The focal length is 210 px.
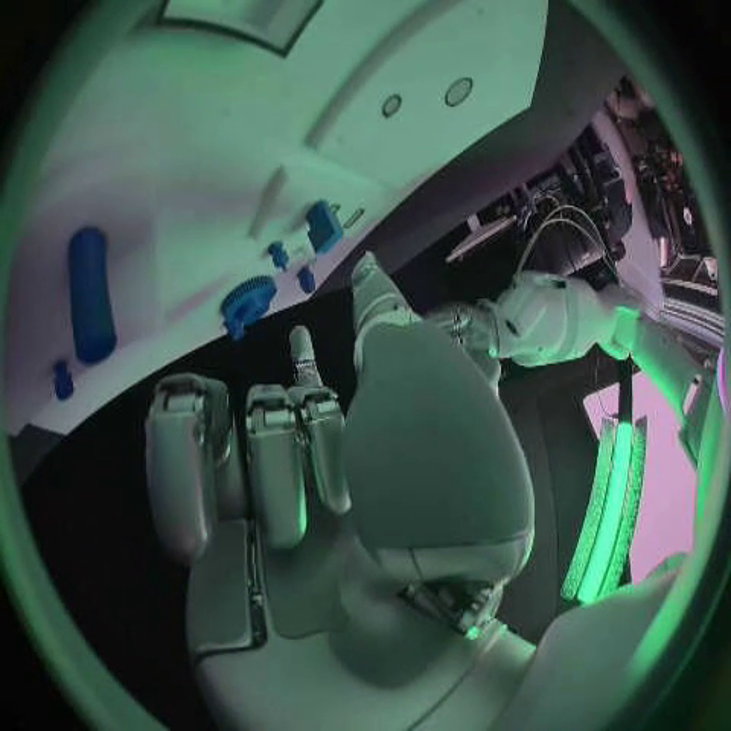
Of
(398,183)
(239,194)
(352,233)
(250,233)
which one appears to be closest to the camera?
(239,194)

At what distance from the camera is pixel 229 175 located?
0.222 ft

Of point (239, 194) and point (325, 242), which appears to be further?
point (325, 242)

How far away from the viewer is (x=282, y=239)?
0.15 metres

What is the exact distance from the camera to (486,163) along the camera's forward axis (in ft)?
0.63

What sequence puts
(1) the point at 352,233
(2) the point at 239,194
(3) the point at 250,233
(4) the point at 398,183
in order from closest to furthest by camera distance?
(2) the point at 239,194 < (3) the point at 250,233 < (4) the point at 398,183 < (1) the point at 352,233

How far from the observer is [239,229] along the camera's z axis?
10.4cm

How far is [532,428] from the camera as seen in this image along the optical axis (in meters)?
1.51

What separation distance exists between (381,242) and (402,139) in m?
0.21

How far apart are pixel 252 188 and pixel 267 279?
102 mm

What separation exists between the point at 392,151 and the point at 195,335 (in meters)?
0.23

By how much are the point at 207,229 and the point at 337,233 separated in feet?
0.26

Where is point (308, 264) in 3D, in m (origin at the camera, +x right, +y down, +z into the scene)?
(-0.061, -0.094, 0.223)

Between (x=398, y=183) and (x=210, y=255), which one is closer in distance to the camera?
(x=210, y=255)

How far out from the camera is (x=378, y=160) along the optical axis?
114mm

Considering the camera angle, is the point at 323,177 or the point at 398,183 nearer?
the point at 323,177

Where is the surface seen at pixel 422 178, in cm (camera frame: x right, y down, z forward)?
(6.3, -15.2, 17.0)

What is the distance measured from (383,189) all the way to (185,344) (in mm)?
237

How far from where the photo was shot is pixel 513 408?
6.095 ft

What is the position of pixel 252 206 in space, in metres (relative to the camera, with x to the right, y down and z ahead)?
(-0.063, -0.074, 0.095)

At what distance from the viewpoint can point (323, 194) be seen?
0.12 m

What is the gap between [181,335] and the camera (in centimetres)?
15.5

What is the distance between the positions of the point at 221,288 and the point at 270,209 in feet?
0.27
